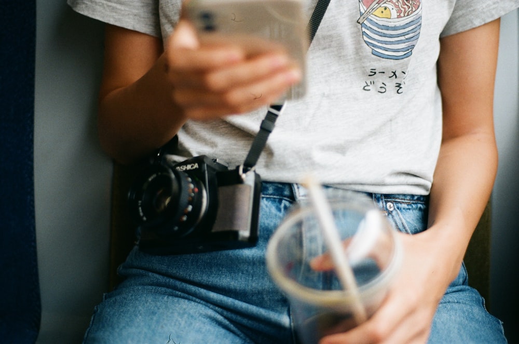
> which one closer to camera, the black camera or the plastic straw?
The plastic straw
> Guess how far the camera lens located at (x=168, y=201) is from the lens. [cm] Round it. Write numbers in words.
Fifty-eight centimetres
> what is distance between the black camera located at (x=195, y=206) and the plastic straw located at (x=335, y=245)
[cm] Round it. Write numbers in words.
Twenty centimetres
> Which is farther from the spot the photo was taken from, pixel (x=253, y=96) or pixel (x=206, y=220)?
Pixel (x=206, y=220)
